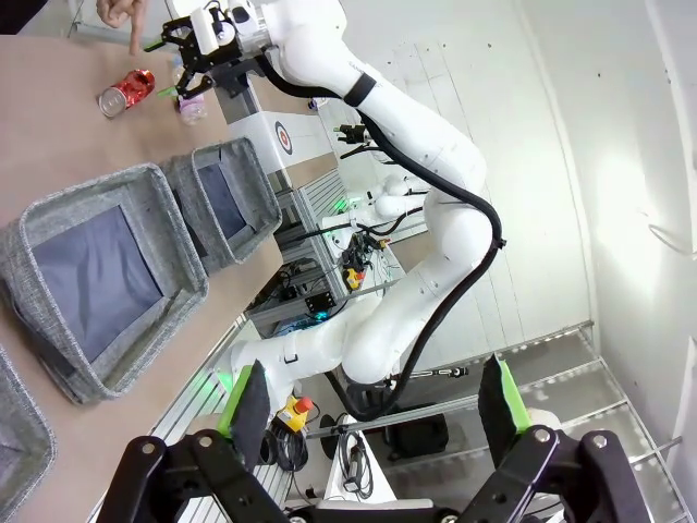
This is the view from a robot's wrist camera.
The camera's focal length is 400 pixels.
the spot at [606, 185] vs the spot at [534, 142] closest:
spot at [606, 185]
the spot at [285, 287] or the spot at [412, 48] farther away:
spot at [412, 48]
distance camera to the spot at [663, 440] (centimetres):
222
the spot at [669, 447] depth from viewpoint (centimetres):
204
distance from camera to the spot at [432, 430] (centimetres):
282
